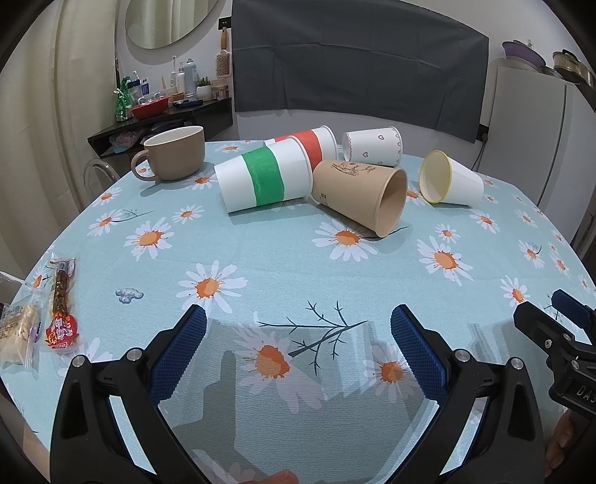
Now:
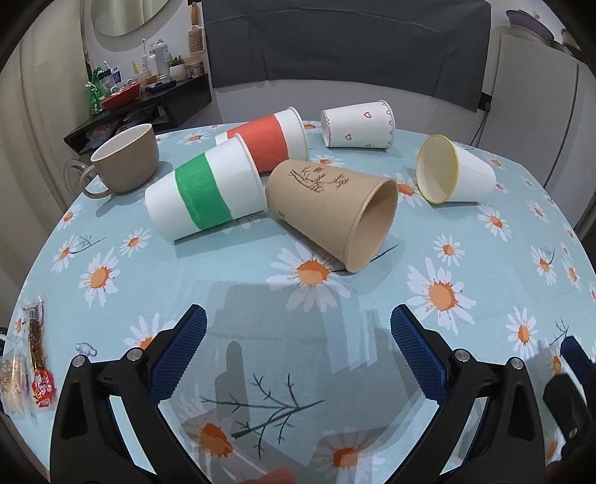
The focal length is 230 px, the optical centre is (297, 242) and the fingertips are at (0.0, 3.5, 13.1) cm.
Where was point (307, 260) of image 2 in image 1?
[342, 230]
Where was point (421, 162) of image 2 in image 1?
[422, 175]
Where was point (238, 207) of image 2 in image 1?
[290, 189]
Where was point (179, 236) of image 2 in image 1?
[234, 209]
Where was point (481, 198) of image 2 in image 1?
[473, 203]
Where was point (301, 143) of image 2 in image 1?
[333, 153]
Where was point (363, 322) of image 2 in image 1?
[388, 271]
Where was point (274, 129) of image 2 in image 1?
[312, 141]
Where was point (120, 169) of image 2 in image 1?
[170, 159]
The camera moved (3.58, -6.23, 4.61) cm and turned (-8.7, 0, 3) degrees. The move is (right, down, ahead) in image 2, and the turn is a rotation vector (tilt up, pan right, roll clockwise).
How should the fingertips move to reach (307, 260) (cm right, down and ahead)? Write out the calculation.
Same point in image 1: (342, 230)
Lens distortion: small
With the camera's turn undone = (342, 230) rotated by (8.7, 0, -3) degrees = (341, 192)
Parallax in y = 192 − 260 = -68 px
Pixels from centre = 192 − 242 = -50 px
Depth = (focal length × move down − pixels from centre × move ahead) ÷ parallax = (230 × (-6.23) − (-50) × 4.61) ÷ (-68) = (-1432.9 − (-230.5)) ÷ (-68) = -1202.4 ÷ (-68) = 17.7 cm
Right of the camera = (x − centre x) × depth ÷ focal length = (307 − 297) × 17.7 ÷ 230 = 0.8 cm
Down from the camera = (y − centre y) × depth ÷ focal length = (260 − 242) × 17.7 ÷ 230 = 1.4 cm
From the fingertips = (right, down, depth) − fingertips = (0.8, 1.4, 17.7) − (0.0, 3.5, 13.1) = (0.8, -2.1, 4.6) cm
Between the fingers? no
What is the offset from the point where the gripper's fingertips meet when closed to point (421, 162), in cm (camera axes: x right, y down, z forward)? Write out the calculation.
Same point in image 1: (422, 175)
Lens distortion: too large to triangulate
Depth ≈ 23.7 cm
Right of the camera ≈ 15.0 cm
Down from the camera ≈ -9.6 cm
From the fingertips = (right, down, depth) − fingertips = (15.0, -9.6, 23.7) − (0.0, 3.5, 13.1) = (15.0, -13.1, 10.6) cm
Between the fingers? no
